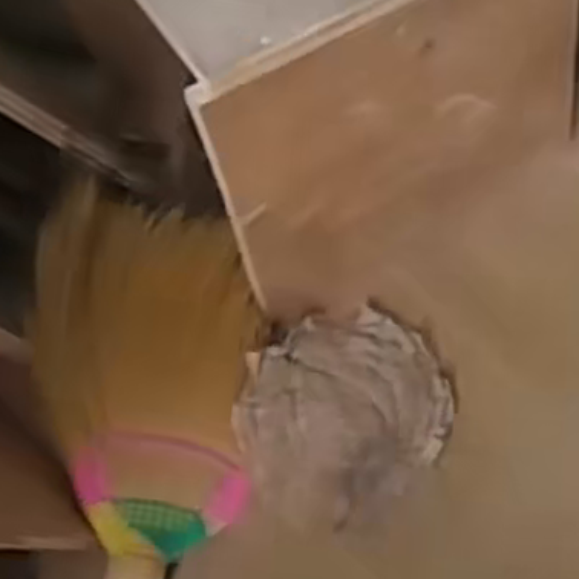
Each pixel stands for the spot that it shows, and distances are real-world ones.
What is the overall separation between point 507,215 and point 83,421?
0.399 m

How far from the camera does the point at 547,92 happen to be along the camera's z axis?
88.1 cm

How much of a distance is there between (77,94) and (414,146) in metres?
0.495

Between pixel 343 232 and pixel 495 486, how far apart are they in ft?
0.798

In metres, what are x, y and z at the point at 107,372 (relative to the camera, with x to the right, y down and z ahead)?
(-0.143, 0.065, 0.868)

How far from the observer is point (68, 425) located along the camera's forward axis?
0.842 metres

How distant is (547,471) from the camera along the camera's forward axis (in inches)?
32.83

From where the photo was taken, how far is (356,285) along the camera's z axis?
94.2 centimetres

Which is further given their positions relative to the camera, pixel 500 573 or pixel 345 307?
pixel 345 307

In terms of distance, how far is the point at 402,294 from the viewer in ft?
3.059

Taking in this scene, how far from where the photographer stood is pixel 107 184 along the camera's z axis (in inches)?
36.45

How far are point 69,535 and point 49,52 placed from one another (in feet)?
1.998

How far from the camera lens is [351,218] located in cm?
88.7

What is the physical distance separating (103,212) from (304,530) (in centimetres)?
31.5

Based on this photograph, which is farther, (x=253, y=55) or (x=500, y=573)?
(x=500, y=573)

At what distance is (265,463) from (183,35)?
354 millimetres

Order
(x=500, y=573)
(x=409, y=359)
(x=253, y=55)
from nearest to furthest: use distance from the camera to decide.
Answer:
1. (x=253, y=55)
2. (x=500, y=573)
3. (x=409, y=359)

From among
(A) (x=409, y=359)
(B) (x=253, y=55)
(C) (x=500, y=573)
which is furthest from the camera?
(A) (x=409, y=359)

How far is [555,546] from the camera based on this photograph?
0.815 meters

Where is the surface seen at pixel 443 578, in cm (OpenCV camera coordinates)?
(12.0, 22.2, 82.3)

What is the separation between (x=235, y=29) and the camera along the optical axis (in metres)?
0.696

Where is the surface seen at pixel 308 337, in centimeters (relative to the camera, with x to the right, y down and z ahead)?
(1.7, 4.1, 91.1)

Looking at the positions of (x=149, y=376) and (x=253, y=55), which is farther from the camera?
(x=149, y=376)
